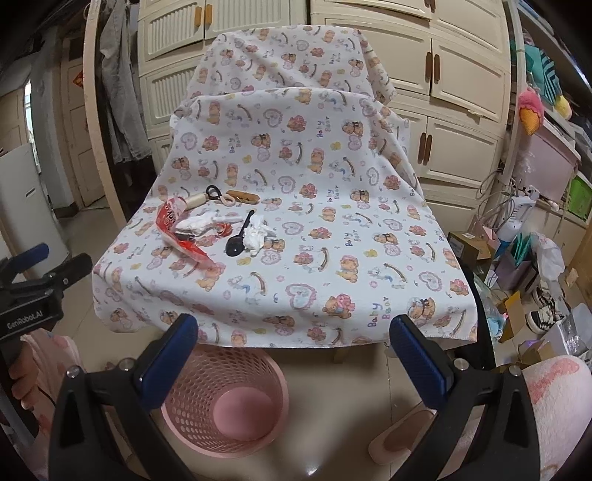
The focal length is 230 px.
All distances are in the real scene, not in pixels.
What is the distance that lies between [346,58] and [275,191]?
389 millimetres

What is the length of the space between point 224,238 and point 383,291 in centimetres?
22.8

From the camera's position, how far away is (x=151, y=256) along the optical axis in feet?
0.947

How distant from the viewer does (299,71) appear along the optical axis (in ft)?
1.421

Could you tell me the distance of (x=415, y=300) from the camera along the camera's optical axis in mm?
224

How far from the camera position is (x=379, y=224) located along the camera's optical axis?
0.349 m

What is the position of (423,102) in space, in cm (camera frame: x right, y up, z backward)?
(40.8, 46.5, -51.7)

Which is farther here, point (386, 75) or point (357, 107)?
point (386, 75)

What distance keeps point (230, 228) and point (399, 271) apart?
24.1 cm

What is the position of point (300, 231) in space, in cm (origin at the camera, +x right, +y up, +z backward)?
(0.8, 2.7, -33.2)

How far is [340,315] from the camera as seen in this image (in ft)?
0.748

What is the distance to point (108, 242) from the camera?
3.416 ft

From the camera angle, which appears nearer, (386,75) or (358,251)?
(358,251)

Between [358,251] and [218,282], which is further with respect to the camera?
[358,251]

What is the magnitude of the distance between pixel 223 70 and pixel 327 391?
86.8cm

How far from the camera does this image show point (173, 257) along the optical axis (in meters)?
0.286

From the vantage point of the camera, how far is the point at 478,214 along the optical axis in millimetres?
715

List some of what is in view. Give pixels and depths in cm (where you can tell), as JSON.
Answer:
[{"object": "bear-print cloth", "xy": [315, 207], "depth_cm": 38.8}, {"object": "black plastic spoon", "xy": [239, 236], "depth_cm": 31.5}, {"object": "crumpled white tissue", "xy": [259, 235], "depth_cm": 31.0}, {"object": "pink mesh wastebasket", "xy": [226, 400]}]
